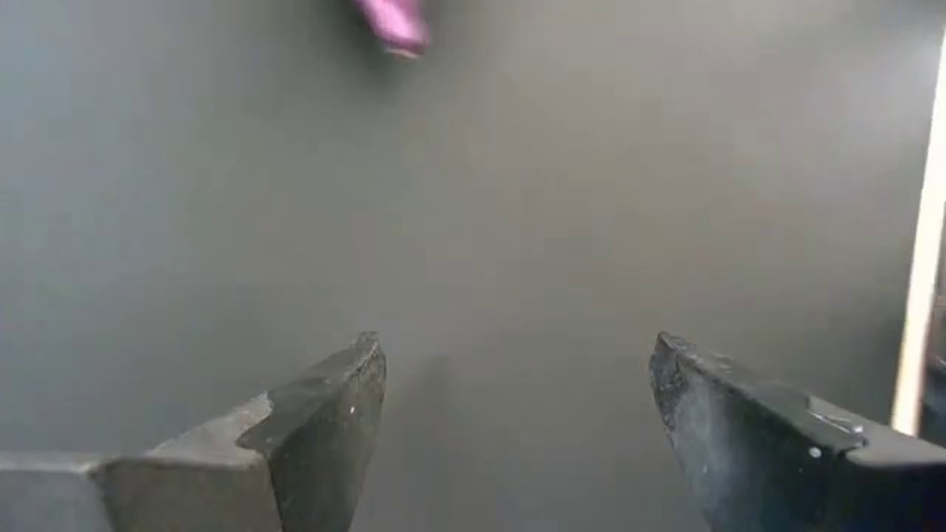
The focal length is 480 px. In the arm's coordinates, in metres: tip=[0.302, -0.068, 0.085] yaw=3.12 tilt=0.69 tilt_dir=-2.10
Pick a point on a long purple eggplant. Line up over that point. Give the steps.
Long purple eggplant: pixel (402, 36)
Spot straight below the gripper: (416, 369)
Gap right in the image ≈ -0.017 m
Gap up in the image ≈ 0.133 m
Image right, in the arm's axes = (cos(yaw), sin(yaw)) = (cos(3.12), sin(3.12)) = (-1.000, 0.022)
Image up, in the arm's axes = (-sin(yaw), cos(yaw)) = (-0.022, -1.000)
Move = gap right * image right + gap up * image up = -0.017 * (-1.000, 0.022) + 0.133 * (-0.022, -1.000) = (0.014, -0.133) m
Target = tip + move = (0.302, -0.068) + (0.014, -0.133) = (0.316, -0.201) m
Distance to move = sqrt(0.014^2 + (-0.133)^2) = 0.134 m
Lined up before moving (within 0.02 m)? 0.134 >= 0.02, so no
